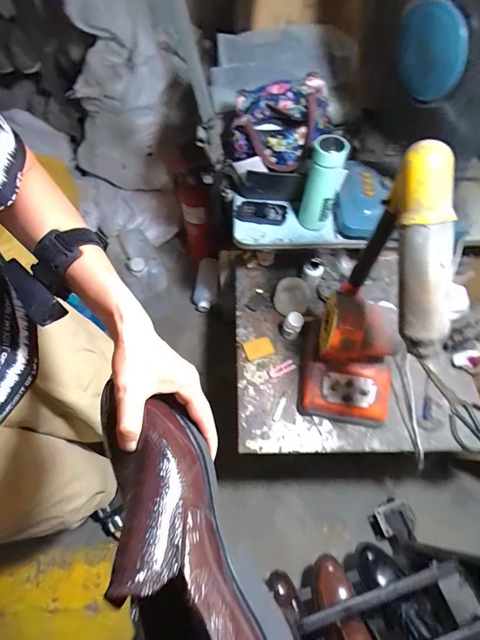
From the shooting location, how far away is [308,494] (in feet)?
3.45

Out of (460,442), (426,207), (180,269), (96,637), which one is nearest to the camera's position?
(426,207)

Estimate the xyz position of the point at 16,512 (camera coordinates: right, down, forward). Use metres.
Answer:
(-0.339, 0.292, 0.510)

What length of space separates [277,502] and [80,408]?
0.77 meters

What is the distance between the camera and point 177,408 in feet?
0.99

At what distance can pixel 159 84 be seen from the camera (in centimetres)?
116.9

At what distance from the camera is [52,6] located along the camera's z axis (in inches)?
46.69

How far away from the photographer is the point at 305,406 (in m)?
0.75

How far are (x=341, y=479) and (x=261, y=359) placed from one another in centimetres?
52.2

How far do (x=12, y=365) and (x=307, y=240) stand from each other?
0.62 meters

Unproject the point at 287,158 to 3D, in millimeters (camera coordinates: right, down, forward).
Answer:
(102, -348, 723)

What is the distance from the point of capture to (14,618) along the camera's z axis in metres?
0.91

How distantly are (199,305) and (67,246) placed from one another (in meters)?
1.01

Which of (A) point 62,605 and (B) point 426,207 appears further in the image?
(A) point 62,605

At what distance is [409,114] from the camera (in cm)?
68.5

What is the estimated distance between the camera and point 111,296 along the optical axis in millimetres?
309

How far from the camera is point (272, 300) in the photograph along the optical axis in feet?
3.01

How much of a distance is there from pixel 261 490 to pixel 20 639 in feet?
2.42

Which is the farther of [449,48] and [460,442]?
[460,442]

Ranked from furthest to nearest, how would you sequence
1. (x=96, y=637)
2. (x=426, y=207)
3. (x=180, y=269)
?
(x=180, y=269), (x=96, y=637), (x=426, y=207)

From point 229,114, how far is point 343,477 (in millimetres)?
1057

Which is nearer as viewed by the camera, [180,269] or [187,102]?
[187,102]

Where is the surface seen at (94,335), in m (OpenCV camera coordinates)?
(-0.267, 0.028, 0.618)
